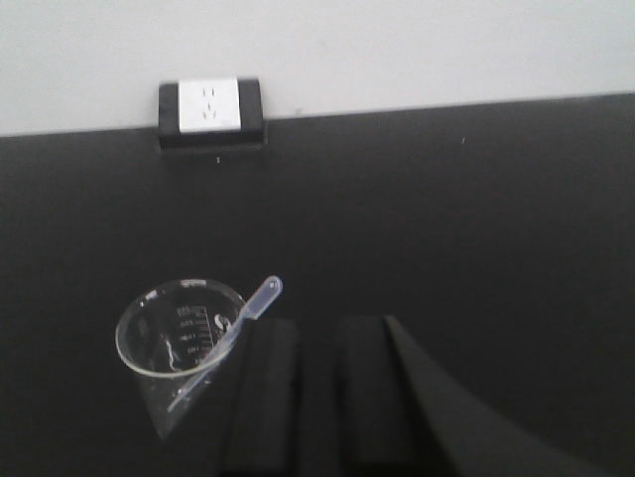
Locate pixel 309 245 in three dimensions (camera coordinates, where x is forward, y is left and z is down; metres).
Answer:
(0.513, 0.008, 0.023)

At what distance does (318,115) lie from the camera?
78.8 cm

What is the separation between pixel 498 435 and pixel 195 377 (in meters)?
0.227

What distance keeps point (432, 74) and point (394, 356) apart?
0.740 meters

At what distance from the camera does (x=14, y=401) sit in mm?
371

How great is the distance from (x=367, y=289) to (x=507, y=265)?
0.140 m

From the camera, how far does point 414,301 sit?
1.443 feet

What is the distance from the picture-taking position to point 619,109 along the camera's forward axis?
30.35 inches

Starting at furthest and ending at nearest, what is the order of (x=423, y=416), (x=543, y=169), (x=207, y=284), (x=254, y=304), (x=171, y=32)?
(x=171, y=32) → (x=543, y=169) → (x=207, y=284) → (x=254, y=304) → (x=423, y=416)

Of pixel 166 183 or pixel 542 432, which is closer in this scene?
pixel 542 432

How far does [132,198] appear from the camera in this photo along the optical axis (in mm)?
601

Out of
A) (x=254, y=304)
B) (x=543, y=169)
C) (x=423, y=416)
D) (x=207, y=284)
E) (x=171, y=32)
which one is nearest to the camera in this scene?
(x=423, y=416)

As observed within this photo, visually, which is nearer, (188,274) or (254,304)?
(254,304)

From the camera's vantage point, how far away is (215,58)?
2.364 feet

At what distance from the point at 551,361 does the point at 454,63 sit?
520mm

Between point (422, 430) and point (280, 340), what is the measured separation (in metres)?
0.034

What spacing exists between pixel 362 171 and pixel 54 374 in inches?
16.05

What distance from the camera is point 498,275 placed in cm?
46.4

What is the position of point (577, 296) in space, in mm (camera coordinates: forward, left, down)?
(440, -232, 65)

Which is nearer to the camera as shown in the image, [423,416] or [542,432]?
[423,416]

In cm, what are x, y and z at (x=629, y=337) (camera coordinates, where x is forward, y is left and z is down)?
(40.0, -25.3, 9.2)

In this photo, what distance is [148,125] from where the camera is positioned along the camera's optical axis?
0.769m

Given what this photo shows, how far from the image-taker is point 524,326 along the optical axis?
16.26 inches
